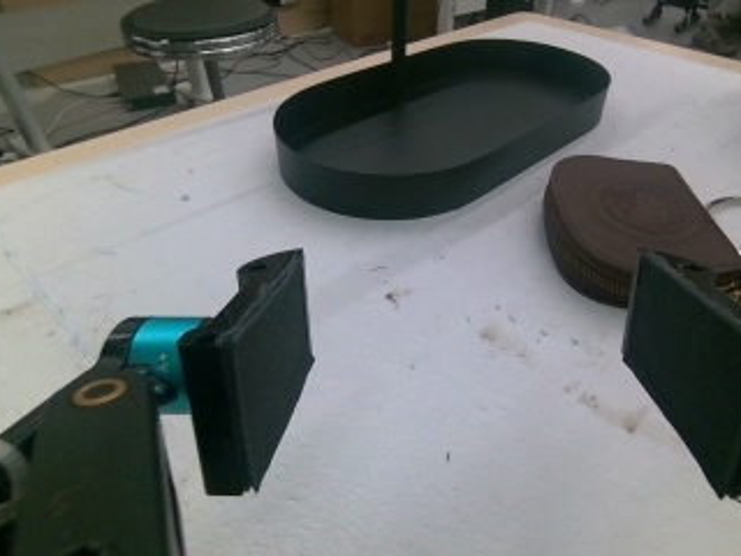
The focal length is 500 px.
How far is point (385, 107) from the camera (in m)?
0.417
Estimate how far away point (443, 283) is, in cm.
25.1
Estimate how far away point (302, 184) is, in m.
0.298
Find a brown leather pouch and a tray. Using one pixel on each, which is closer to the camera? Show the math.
Brown leather pouch: at (624, 207), depth ~ 26.1 cm
Tray: at (404, 137), depth ~ 37.7 cm
Depths: 26.1 < 37.7
Closer: brown leather pouch
